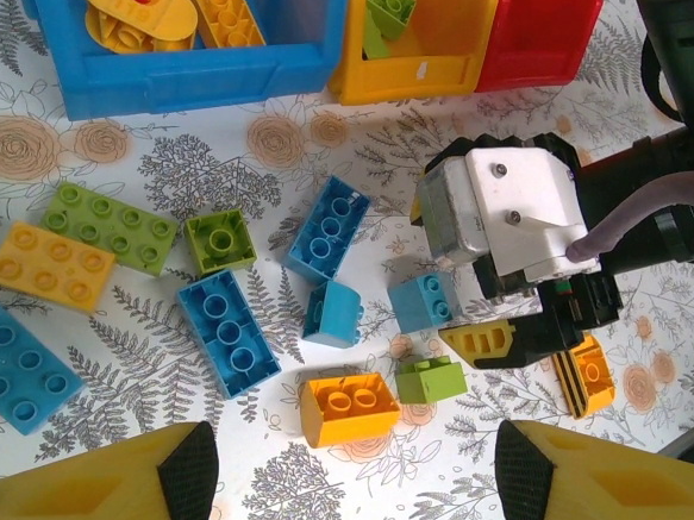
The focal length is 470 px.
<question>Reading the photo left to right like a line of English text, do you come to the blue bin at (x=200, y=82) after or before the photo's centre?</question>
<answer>before</answer>
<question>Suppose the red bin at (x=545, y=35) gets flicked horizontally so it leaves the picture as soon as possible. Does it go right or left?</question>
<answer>right</answer>
